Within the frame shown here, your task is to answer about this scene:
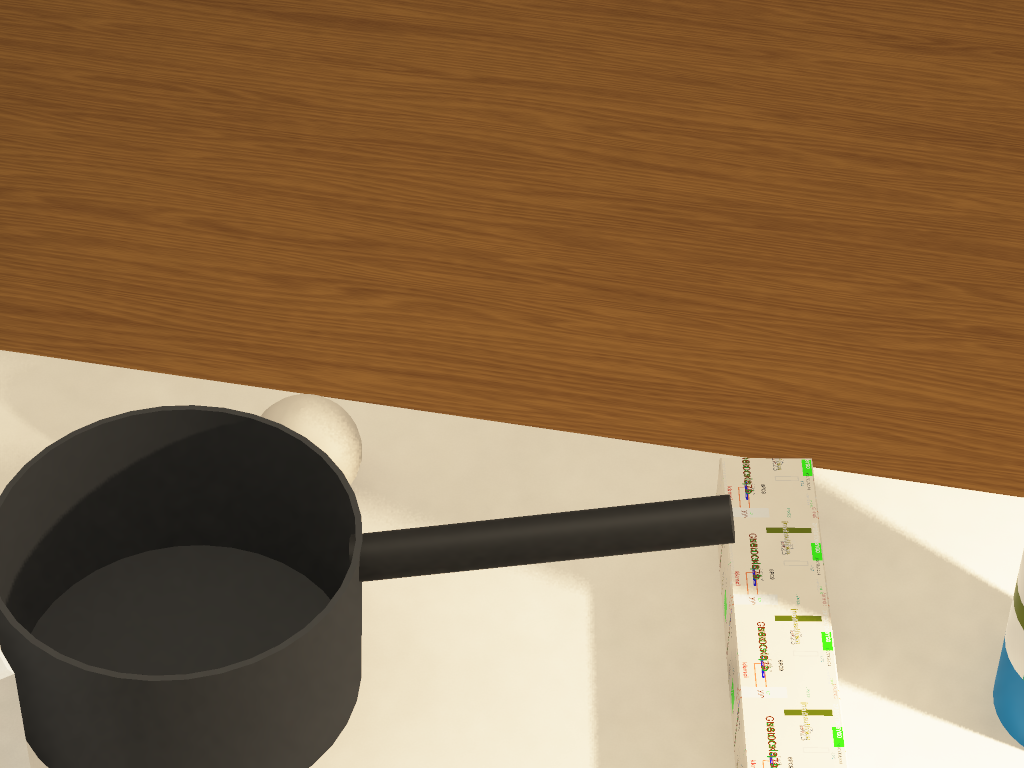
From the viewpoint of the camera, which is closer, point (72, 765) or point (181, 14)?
point (72, 765)

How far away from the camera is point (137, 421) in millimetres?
1257

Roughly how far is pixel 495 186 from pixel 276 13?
0.376 meters

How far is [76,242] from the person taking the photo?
260.1cm

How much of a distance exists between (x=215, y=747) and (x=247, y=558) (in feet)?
0.514

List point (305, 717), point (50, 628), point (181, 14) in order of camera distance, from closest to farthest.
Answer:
point (305, 717) < point (50, 628) < point (181, 14)

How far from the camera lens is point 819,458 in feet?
7.880

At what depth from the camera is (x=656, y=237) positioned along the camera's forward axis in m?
2.622

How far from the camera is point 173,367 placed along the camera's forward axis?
2474 mm

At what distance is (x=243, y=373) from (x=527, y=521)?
1308 millimetres

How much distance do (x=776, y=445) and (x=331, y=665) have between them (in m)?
1.263

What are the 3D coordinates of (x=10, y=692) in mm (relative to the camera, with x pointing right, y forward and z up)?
(-201, 1068, -124)

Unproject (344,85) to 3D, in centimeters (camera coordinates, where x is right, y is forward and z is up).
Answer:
(-17.6, 279.2, 31.3)

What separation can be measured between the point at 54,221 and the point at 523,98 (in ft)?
1.668

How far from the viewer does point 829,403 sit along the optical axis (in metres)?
2.454

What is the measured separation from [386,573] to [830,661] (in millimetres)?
209

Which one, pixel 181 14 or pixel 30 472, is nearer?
pixel 30 472

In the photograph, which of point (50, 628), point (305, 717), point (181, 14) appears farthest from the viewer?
point (181, 14)

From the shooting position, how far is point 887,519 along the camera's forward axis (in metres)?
1.344

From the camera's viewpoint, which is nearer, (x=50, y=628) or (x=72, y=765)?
(x=72, y=765)

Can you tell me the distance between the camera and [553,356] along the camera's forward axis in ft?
8.182

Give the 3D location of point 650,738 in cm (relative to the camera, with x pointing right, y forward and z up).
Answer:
(6.5, 123.9, -16.5)

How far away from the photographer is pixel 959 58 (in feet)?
9.335
